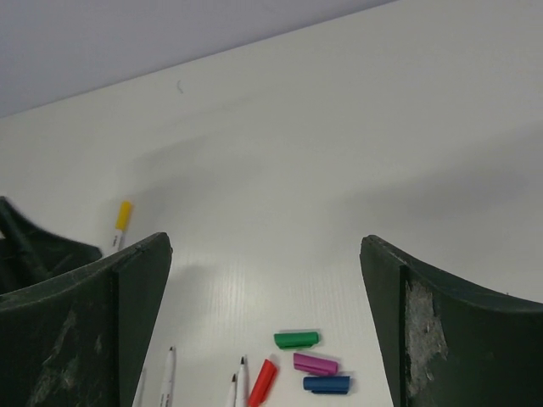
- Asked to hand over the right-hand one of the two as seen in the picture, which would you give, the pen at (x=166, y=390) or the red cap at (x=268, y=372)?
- the red cap
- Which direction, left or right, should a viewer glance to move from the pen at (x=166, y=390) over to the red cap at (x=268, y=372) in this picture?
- right
